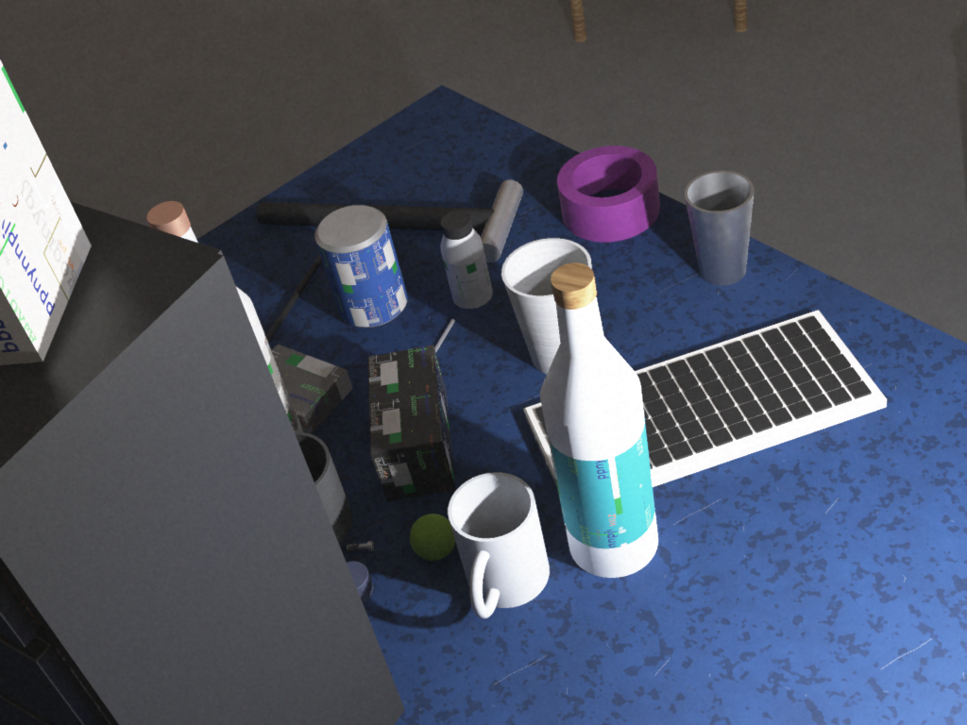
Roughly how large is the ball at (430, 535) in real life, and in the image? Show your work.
Actual size ≈ 3.8 cm
Opposite edges: (425, 516), (438, 559)
Size in pixels = sqrt((438 - 425)^2 + (559 - 516)^2) = 45 px
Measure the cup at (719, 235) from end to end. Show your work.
Actual size ≈ 11.4 cm
Opposite edges: (719, 171), (719, 285)
Size in pixels = 285 - 171 = 114 px
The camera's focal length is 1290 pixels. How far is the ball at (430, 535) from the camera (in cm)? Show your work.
Depth = focal length * actual size / size in pixels = 1290 * 3.8 / 45 = 108.9 cm
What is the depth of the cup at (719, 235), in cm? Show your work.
Depth = focal length * actual size / size in pixels = 1290 * 11.4 / 114 = 129.0 cm
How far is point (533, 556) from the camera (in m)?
1.04
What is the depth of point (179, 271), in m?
0.69
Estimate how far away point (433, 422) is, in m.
1.14
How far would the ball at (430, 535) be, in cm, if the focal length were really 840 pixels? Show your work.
Depth = focal length * actual size / size in pixels = 840 * 3.8 / 45 = 70.9 cm
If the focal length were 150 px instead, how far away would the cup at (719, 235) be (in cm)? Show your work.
Depth = focal length * actual size / size in pixels = 150 * 11.4 / 114 = 15.0 cm
